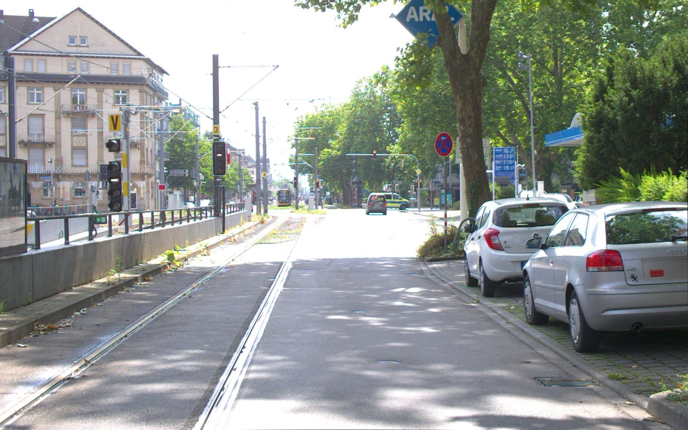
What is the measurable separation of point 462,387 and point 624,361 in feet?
6.99

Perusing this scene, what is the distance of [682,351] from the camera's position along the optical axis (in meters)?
11.7

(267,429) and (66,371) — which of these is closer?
(267,429)

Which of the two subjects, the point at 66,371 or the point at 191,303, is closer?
the point at 66,371

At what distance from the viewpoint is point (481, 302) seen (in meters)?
17.9

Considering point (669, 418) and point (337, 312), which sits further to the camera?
point (337, 312)

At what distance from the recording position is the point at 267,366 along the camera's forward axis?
431 inches

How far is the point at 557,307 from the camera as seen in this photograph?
44.1 ft

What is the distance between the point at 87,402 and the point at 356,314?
23.3ft

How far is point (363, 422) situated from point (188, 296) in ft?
37.1

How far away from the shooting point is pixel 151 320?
615 inches

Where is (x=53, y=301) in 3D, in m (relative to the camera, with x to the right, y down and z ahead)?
(-3.89, 1.22, 16.55)

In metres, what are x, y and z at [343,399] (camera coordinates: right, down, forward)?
(0.01, 1.41, 9.22)

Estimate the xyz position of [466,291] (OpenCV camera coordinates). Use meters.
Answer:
(2.06, 1.33, 20.28)

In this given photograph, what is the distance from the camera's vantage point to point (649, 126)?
39806 millimetres

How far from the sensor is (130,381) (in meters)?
10.2

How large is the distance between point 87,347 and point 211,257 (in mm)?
18136

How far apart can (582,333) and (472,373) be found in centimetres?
175

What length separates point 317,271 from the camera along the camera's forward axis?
25.4 meters

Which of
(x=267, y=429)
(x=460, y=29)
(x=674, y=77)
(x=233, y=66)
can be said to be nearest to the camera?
(x=267, y=429)

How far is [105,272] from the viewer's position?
20647 millimetres

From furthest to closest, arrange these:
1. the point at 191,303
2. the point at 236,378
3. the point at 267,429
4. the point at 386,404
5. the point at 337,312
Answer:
1. the point at 191,303
2. the point at 337,312
3. the point at 236,378
4. the point at 386,404
5. the point at 267,429

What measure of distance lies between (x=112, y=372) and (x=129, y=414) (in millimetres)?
2130
